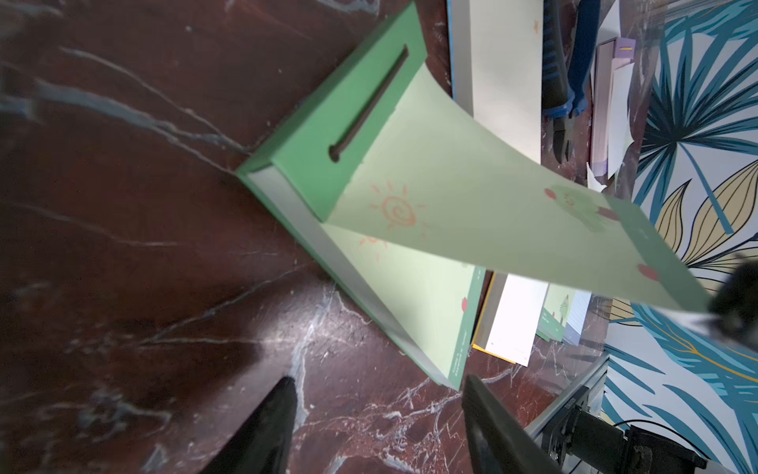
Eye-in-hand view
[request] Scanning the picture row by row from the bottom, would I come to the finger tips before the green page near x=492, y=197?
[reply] yes
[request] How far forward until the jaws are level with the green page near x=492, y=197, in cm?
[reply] about 2.9 centimeters
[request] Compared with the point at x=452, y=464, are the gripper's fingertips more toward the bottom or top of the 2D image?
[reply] top
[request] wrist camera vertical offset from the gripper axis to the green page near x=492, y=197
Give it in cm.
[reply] up 5.6 centimeters
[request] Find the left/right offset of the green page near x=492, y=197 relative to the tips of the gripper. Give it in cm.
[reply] right 4.1 centimeters
